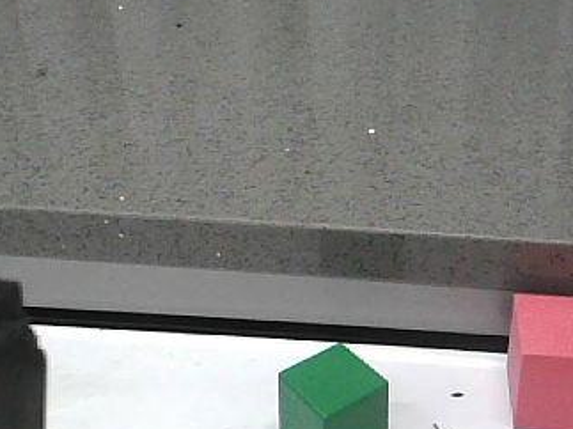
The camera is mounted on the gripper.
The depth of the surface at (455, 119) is 72.2 centimeters.
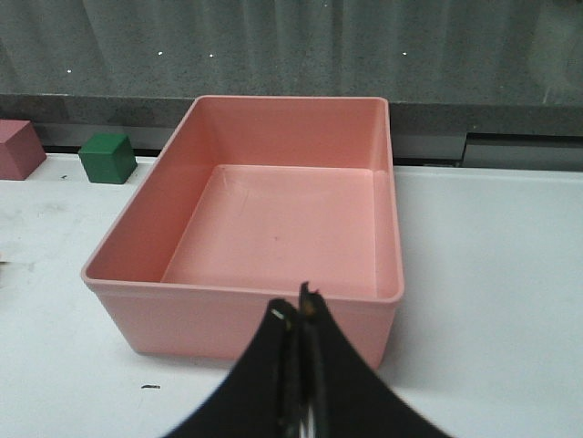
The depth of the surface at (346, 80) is 61.5 centimeters.
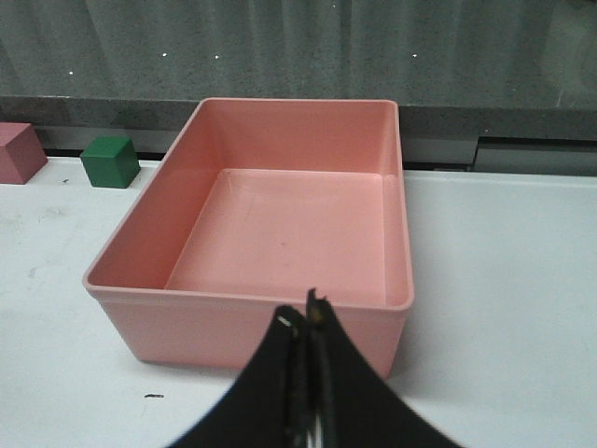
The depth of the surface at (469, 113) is 54.9 centimeters.
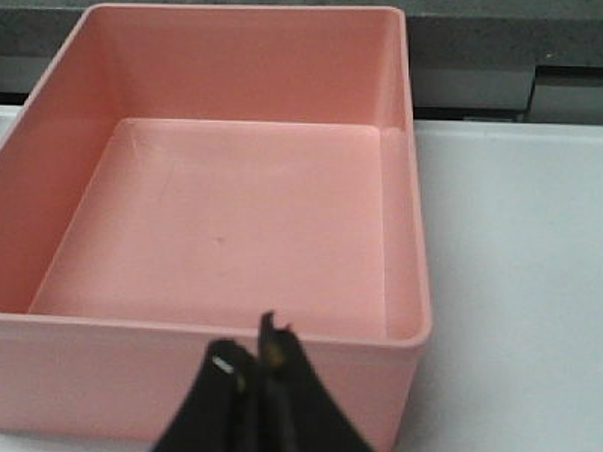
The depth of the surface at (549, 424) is 40.8 centimeters.
